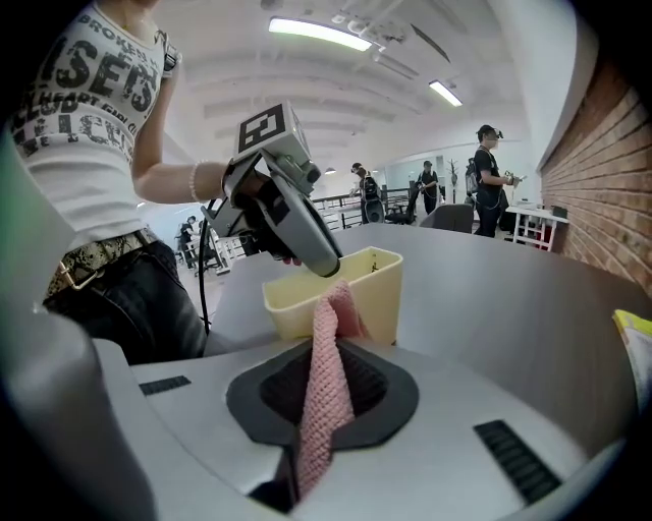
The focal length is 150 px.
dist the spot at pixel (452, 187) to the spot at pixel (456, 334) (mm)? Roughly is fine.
5264mm
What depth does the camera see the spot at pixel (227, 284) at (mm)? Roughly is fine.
411mm
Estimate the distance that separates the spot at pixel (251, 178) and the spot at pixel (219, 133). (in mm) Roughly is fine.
5115mm
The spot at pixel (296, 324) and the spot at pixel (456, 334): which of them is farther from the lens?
the spot at pixel (456, 334)
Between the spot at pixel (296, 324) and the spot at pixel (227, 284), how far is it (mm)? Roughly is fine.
418mm
